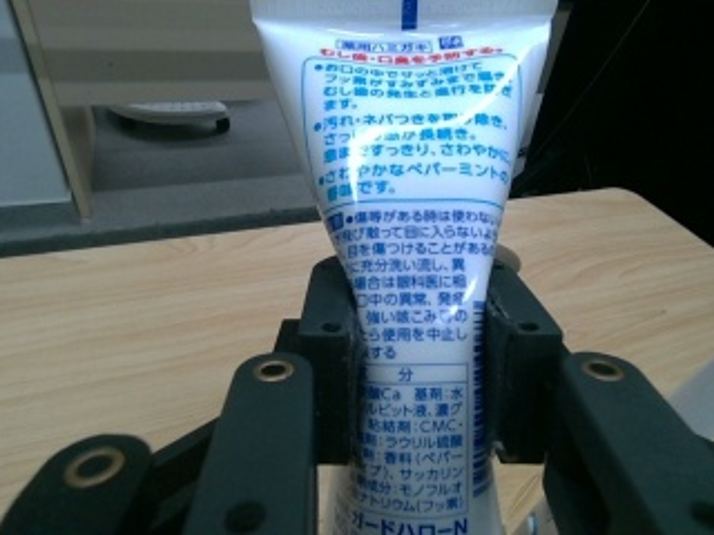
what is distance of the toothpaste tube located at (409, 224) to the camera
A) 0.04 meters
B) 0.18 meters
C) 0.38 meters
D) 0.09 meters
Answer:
D) 0.09 meters
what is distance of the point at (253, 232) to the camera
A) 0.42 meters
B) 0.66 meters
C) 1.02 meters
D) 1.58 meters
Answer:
A) 0.42 meters
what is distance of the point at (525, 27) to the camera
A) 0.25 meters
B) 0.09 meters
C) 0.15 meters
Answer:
B) 0.09 meters
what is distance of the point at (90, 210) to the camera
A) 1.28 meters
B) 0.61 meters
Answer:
A) 1.28 meters
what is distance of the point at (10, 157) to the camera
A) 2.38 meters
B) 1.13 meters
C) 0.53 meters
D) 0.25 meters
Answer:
B) 1.13 meters
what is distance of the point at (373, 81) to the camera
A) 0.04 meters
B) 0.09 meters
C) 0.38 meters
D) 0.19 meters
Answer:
B) 0.09 meters
